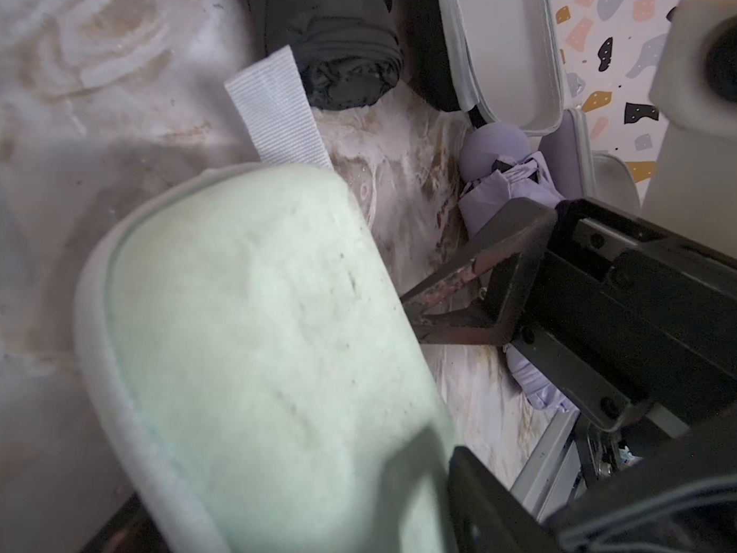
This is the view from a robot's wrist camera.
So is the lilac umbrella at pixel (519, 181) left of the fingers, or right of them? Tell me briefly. Right, as far as I can tell.
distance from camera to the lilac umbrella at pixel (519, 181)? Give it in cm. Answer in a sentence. I'd say 19.7 cm.
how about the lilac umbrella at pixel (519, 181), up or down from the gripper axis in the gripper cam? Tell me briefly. Needs to go up.
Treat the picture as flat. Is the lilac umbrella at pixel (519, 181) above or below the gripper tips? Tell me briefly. The lilac umbrella at pixel (519, 181) appears above the gripper tips in the picture.
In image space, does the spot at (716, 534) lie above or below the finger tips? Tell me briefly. In the picture, the spot at (716, 534) is below the finger tips.
